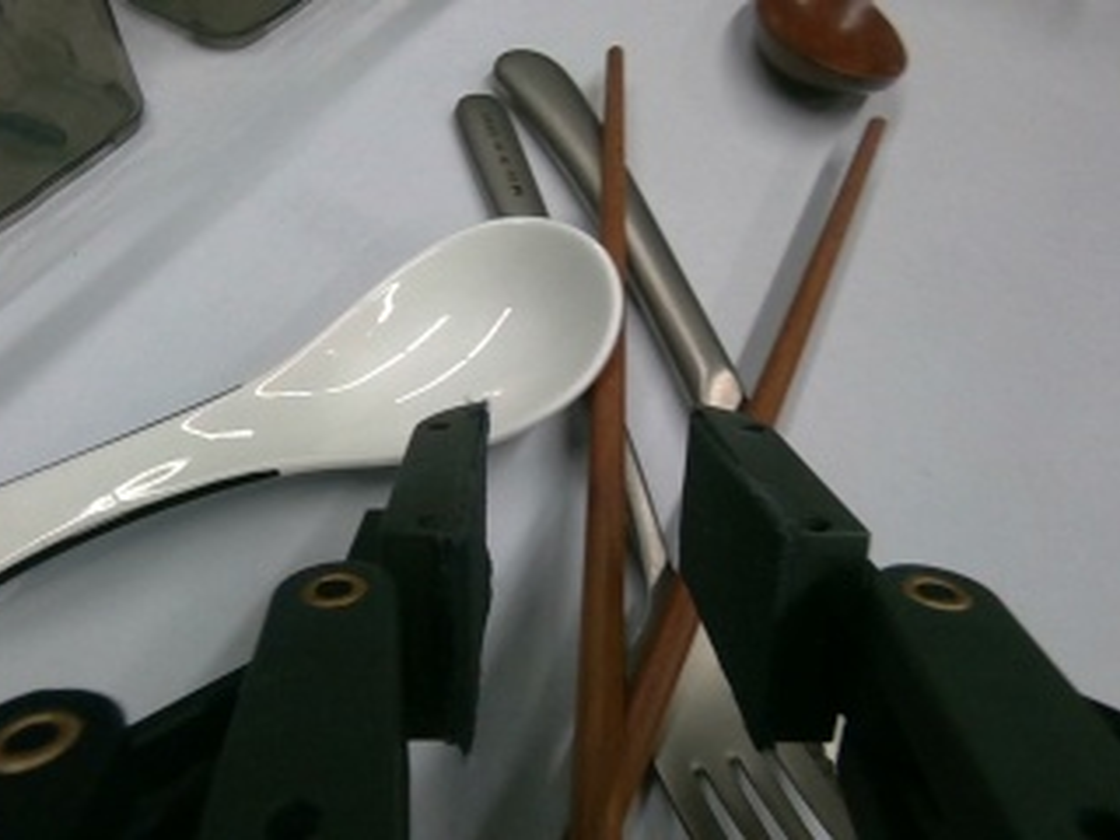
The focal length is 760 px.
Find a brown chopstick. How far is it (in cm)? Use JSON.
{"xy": [607, 544], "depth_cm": 12.6}
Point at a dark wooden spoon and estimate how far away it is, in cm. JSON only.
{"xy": [827, 40], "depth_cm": 19.8}
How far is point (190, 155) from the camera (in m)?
0.171
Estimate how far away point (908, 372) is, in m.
0.162
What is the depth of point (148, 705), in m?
0.114
